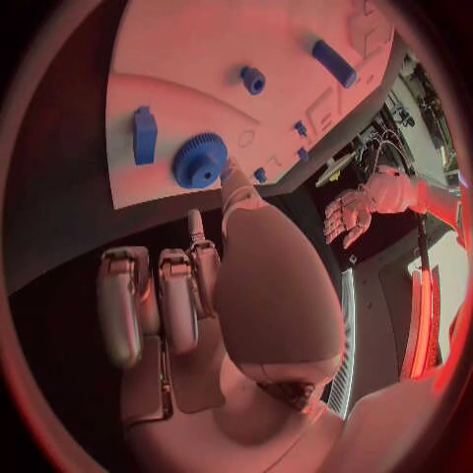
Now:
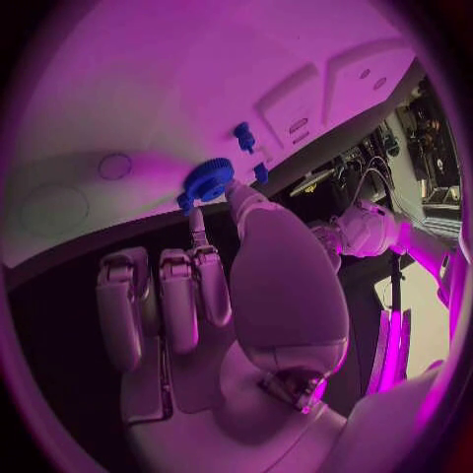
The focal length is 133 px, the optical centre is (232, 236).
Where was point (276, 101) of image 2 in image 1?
[316, 107]
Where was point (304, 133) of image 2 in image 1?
[328, 122]
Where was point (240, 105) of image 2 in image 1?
[301, 111]
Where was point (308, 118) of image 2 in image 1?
[331, 112]
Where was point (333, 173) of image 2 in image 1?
[355, 156]
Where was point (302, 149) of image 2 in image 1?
[327, 134]
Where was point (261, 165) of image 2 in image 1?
[302, 149]
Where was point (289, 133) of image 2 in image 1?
[321, 123]
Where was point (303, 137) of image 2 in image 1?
[327, 125]
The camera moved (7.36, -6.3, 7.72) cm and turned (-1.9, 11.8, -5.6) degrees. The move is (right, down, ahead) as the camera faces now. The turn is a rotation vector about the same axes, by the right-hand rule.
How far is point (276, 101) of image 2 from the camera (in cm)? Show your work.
Same point in image 1: (316, 107)
Lens distortion: too large to triangulate
Depth by eye ≈ 7.4 cm
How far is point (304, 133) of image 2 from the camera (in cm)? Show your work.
Same point in image 1: (328, 122)
Lens distortion: too large to triangulate
Depth by eye ≈ 13.6 cm
